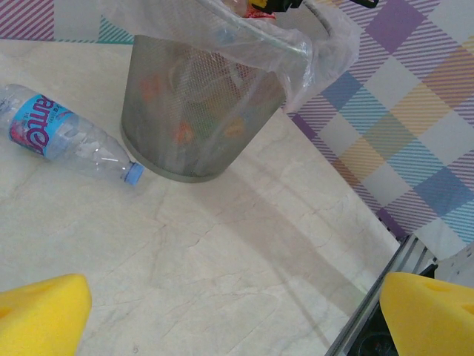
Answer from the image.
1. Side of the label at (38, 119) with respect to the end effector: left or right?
Left, I think.
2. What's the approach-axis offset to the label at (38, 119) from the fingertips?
I'd say 28.3 cm.
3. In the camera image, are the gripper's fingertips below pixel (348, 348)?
No.
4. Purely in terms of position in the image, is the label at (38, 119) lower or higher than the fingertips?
In the image, the label at (38, 119) appears higher than the fingertips.
